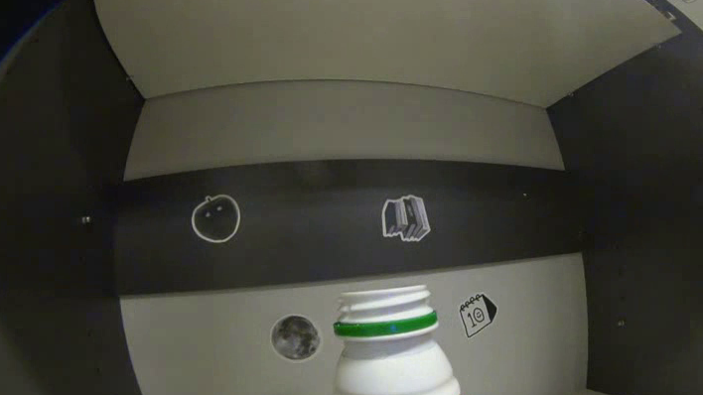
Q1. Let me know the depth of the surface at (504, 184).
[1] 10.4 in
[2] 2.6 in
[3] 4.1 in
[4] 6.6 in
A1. 1

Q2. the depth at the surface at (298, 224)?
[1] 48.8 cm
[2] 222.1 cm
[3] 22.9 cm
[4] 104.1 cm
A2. 3

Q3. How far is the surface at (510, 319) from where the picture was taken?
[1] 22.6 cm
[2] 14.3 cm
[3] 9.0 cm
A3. 1

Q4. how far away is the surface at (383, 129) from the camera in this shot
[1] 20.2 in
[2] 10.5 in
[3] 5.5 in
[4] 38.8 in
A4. 2

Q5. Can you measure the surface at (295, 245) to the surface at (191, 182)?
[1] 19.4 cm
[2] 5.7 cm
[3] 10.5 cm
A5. 3

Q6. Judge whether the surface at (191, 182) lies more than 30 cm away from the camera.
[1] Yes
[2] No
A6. 2

